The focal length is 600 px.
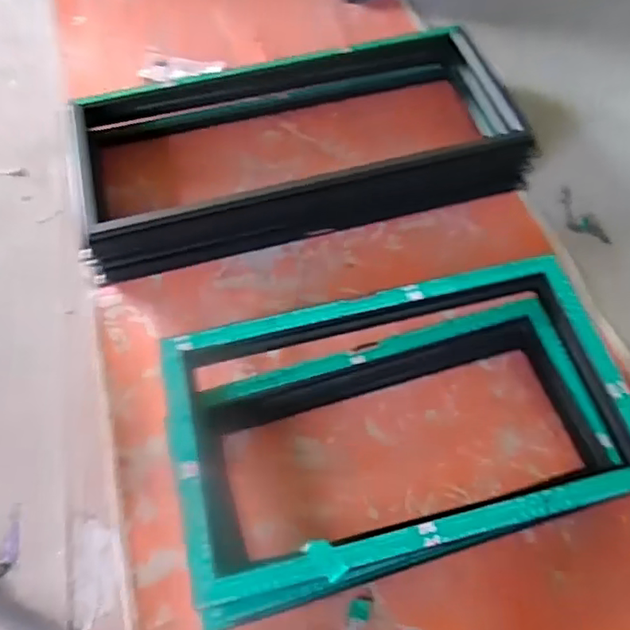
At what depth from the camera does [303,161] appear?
189.3cm

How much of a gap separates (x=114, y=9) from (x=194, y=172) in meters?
0.91

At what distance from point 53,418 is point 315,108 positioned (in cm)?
120.9

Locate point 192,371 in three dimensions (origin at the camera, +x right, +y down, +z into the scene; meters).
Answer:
(-0.274, 0.126, 1.348)

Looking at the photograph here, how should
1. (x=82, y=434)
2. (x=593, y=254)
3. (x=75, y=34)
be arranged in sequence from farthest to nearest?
(x=75, y=34) > (x=593, y=254) > (x=82, y=434)

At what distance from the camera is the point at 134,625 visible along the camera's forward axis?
4.178 ft

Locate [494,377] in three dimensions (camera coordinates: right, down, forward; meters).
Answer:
(0.462, 0.161, 1.551)

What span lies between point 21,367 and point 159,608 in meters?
0.68

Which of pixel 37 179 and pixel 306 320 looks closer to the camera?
pixel 306 320

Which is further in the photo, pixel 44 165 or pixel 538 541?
pixel 44 165

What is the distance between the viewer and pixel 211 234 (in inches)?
67.94

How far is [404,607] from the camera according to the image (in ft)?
4.15

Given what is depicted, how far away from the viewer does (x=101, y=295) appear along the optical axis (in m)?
1.63

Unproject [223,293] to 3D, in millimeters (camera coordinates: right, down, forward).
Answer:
(-258, -62, 1704)

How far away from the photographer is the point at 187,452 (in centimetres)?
130.3

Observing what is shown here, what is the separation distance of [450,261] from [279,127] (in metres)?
0.68

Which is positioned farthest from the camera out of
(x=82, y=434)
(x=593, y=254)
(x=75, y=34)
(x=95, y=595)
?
(x=75, y=34)

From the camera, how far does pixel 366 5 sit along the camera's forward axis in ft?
7.21

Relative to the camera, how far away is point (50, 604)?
50.88 inches

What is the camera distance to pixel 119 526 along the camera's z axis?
4.489 ft

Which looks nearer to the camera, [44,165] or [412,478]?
[412,478]

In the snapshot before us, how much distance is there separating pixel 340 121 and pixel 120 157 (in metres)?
0.70

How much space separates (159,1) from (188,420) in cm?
177.3
